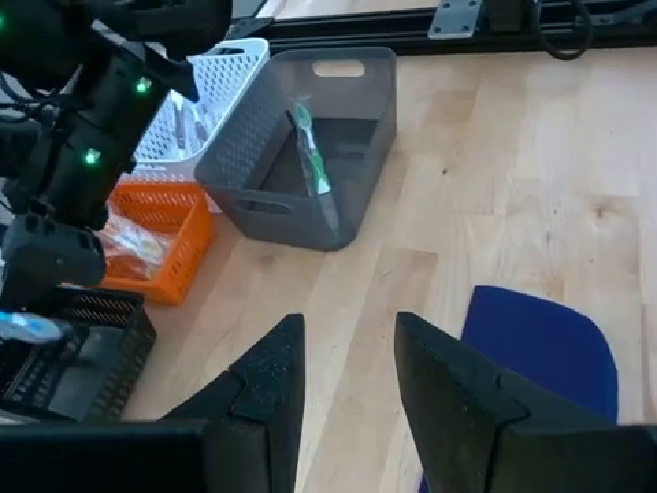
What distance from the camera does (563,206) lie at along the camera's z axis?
1.205 feet

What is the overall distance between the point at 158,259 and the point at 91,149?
11.8 centimetres

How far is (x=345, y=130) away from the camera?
0.480m

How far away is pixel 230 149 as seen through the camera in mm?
418

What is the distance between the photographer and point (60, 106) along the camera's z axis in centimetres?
27.3

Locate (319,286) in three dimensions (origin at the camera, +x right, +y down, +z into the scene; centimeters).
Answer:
(-0.8, 3.4, 37.4)

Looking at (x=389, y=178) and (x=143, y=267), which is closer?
(x=143, y=267)

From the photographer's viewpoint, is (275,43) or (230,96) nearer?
(230,96)

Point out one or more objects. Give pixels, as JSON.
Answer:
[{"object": "bin", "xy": [108, 352]}]

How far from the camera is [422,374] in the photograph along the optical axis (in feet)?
0.284

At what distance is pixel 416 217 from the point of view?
0.395 m

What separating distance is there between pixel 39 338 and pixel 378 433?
0.292 meters

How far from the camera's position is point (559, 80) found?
45.6 centimetres

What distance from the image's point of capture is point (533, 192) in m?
0.383

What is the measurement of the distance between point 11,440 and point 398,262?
34.7 centimetres

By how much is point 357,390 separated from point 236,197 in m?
0.181

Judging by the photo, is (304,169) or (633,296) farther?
(304,169)

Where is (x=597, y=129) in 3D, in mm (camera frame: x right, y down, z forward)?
(240, -105, 407)
